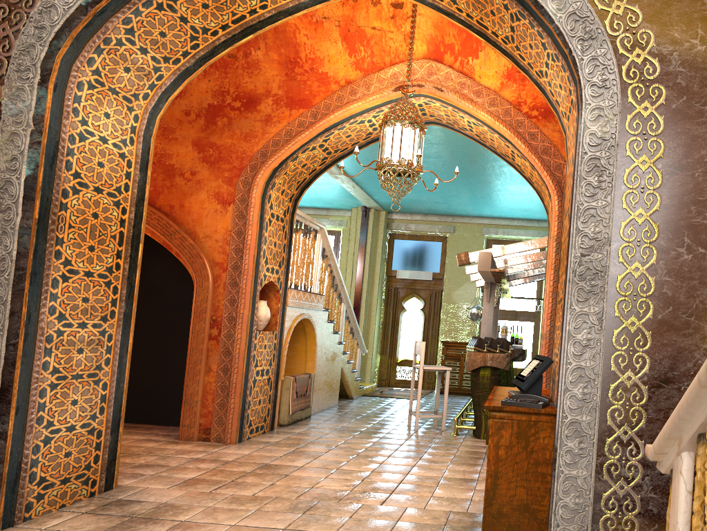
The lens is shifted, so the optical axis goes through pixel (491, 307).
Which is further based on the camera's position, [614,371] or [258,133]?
[258,133]

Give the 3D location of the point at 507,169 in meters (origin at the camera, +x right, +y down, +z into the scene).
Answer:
(0.18, -2.46, 10.44)

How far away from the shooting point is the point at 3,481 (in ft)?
12.7

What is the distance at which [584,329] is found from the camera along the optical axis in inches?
143

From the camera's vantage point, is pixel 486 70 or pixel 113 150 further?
pixel 486 70

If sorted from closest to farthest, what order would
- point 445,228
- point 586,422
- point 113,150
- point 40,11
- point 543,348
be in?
point 586,422 → point 40,11 → point 113,150 → point 543,348 → point 445,228

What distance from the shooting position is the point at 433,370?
29.4 ft

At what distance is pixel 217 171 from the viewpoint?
7201 millimetres

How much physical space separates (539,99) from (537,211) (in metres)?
6.71

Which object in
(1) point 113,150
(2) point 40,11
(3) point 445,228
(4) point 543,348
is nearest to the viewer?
(2) point 40,11

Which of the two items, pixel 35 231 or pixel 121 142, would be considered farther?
pixel 121 142

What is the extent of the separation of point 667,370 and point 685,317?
1.15ft

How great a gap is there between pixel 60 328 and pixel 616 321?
3.93 meters

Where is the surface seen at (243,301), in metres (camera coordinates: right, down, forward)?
(-3.01, -0.07, 7.02)

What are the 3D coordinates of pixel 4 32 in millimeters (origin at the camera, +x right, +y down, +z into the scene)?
(-3364, -1863, 3992)

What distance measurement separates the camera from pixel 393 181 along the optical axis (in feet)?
19.8

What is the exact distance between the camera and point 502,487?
3.78 metres

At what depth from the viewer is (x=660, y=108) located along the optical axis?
3.78 metres

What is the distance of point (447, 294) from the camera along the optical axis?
48.7 ft

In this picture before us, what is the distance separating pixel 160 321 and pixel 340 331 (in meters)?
3.56

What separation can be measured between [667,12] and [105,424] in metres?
5.20

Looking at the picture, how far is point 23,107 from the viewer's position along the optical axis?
3.86 m

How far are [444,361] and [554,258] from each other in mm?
7776
